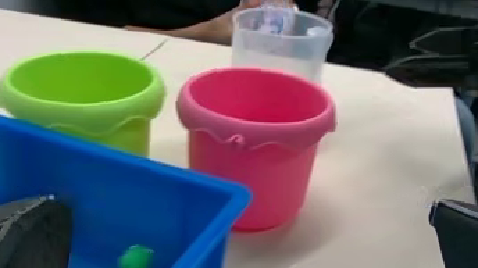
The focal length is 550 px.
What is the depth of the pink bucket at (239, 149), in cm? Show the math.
Real size ≈ 8.7 cm
Endpoints: (189, 149), (316, 149)
Size in the image = 316 − 189 = 127 px
Distance = focal length × real size / size in the image = 550 × 8.7 / 127 = 37.7 cm
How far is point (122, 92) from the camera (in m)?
0.439
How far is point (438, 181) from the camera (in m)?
0.474
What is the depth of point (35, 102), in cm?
35.4
